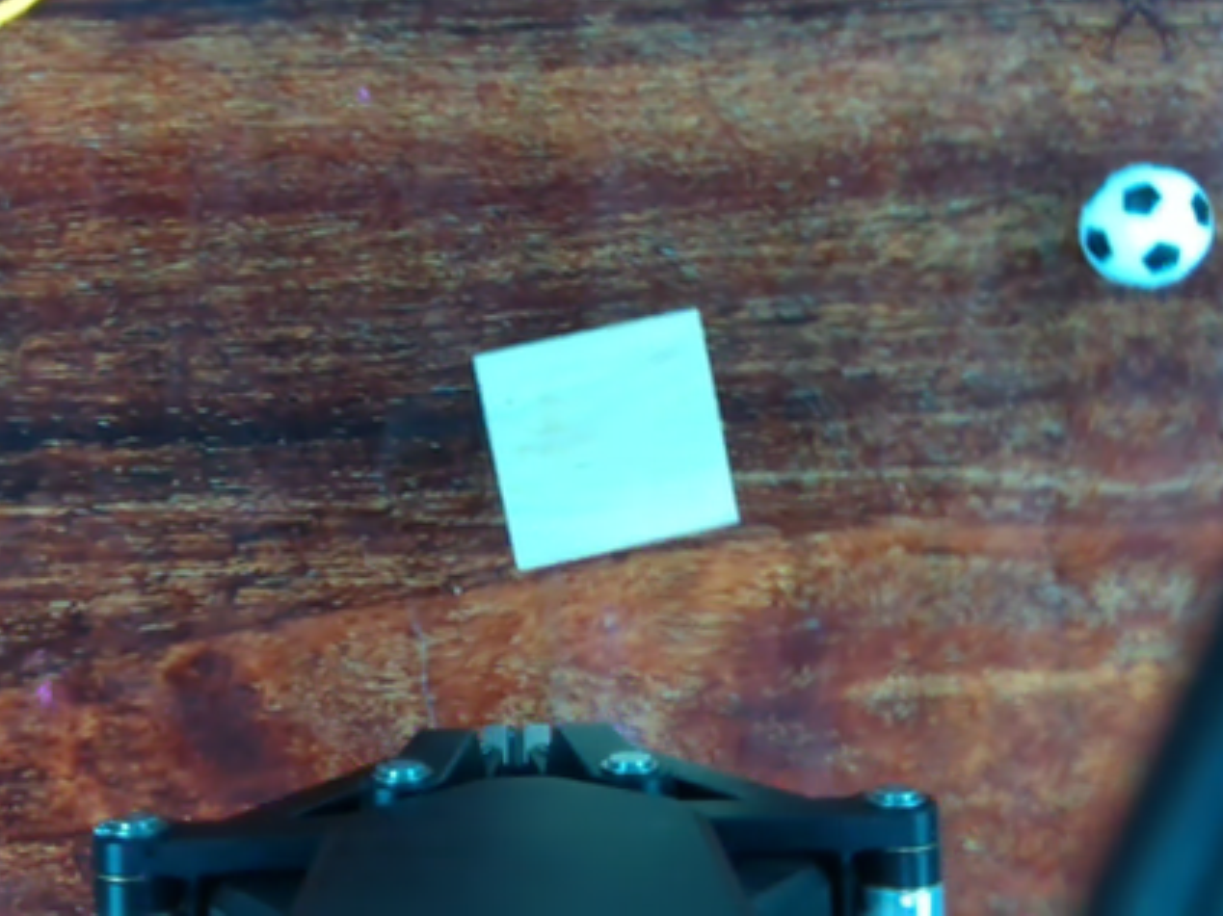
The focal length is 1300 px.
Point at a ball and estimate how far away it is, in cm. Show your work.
Position in the image: (1149, 226)
Edges: (1103, 183), (1192, 273)
Size in pixels = √((1192 - 1103)² + (273 - 183)²) = 127 px
Actual size ≈ 3.7 cm
Depth = focal length × actual size / size in pixels = 1300 × 3.7 / 127 = 37.9 cm
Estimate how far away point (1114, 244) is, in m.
0.384
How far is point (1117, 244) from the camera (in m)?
0.383
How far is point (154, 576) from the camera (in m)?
0.402
